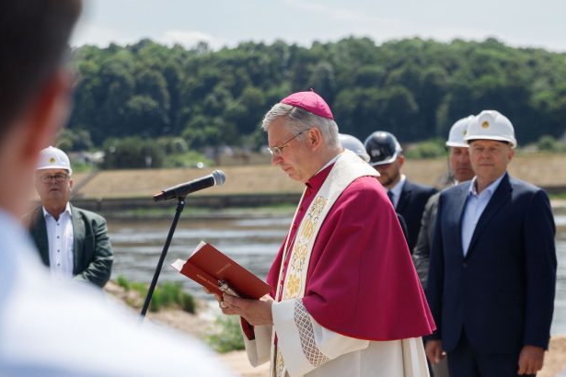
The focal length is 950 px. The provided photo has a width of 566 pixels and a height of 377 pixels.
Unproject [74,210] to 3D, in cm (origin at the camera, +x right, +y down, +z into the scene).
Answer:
(-150, 16, 687)

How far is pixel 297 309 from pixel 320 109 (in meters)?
1.10

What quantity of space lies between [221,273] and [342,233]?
0.63 m

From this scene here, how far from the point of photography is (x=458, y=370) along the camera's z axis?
5.81 meters

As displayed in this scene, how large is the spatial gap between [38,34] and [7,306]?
0.90ft

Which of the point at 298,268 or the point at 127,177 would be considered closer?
the point at 298,268

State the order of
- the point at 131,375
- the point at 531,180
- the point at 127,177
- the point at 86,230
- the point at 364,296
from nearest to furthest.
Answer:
the point at 131,375 < the point at 364,296 < the point at 86,230 < the point at 531,180 < the point at 127,177

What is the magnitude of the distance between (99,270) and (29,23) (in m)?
5.95

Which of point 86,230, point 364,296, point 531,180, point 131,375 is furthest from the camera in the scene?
point 531,180

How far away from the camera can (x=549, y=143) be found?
7658cm

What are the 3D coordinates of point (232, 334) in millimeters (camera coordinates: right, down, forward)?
(-649, 1871, 12223)

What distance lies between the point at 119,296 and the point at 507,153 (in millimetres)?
9864

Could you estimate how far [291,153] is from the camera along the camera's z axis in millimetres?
5003

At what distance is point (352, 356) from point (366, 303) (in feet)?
0.98

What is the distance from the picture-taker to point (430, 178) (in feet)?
156

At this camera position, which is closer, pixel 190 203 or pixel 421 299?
pixel 421 299

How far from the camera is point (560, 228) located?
32.7m

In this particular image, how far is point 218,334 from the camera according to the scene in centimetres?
1255

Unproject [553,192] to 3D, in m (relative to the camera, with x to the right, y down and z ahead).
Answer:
(13.77, 0.21, 48.23)

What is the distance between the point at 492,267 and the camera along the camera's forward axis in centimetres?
564

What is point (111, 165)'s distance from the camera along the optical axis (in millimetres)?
68822

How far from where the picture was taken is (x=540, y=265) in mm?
5587

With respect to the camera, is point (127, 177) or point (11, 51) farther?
point (127, 177)
